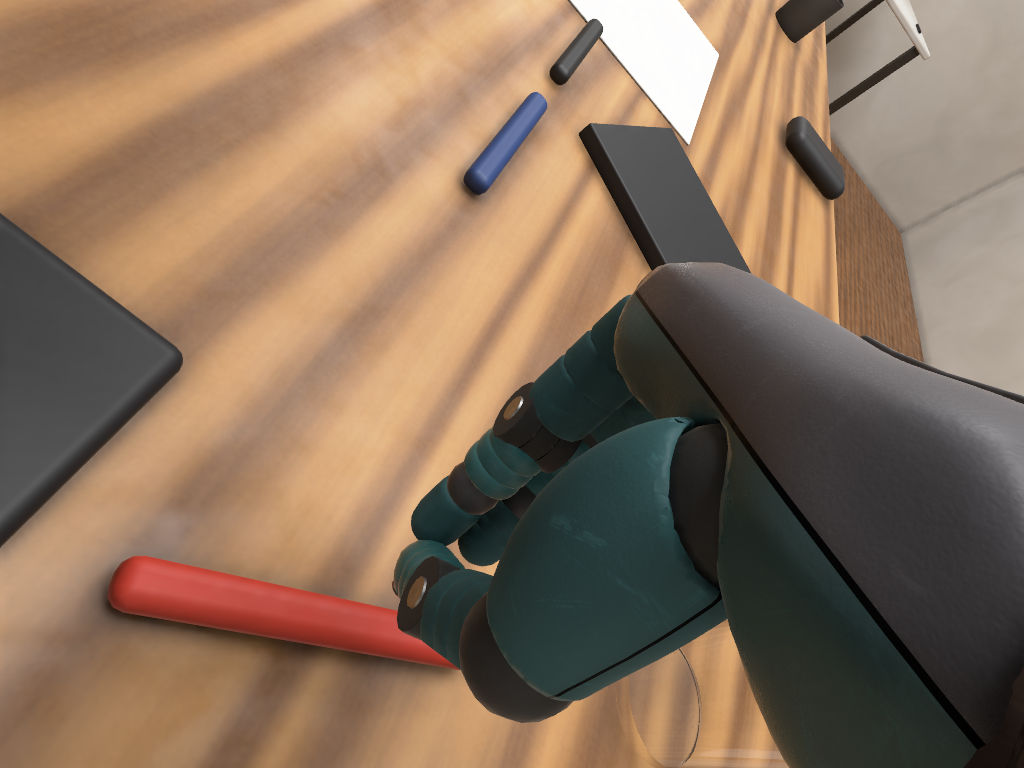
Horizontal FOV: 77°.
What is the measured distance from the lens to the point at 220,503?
218 mm

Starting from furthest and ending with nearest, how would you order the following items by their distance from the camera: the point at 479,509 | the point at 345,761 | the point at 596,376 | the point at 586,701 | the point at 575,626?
the point at 586,701 > the point at 345,761 > the point at 479,509 > the point at 596,376 > the point at 575,626

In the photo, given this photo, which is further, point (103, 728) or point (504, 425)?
point (103, 728)

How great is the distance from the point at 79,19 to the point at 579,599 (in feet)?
0.985

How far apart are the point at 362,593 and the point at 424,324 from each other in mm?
129

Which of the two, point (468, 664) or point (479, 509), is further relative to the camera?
point (479, 509)

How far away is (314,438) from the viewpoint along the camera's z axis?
250 mm

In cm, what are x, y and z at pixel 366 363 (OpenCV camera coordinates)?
(-6.3, -0.9, 27.9)

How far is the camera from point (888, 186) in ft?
15.353

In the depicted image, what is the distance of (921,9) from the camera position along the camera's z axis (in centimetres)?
393.7

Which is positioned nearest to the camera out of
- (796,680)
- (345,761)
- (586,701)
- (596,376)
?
(796,680)

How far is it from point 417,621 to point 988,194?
5.606 meters

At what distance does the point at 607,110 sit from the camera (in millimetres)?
539

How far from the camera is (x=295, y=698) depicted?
0.687ft

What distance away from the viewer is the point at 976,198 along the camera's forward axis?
450.5 cm

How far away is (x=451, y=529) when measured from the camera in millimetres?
160

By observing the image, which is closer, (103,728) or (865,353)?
(865,353)

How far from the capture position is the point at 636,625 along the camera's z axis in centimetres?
8.5

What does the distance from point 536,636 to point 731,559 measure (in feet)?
0.114

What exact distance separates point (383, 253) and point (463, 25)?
22.7 centimetres

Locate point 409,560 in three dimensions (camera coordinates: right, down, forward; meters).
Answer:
(-0.024, 0.042, 0.153)

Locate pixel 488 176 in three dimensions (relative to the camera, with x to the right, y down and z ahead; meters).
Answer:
(-0.013, -0.119, 0.368)

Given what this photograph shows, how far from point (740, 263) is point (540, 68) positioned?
23.6 cm
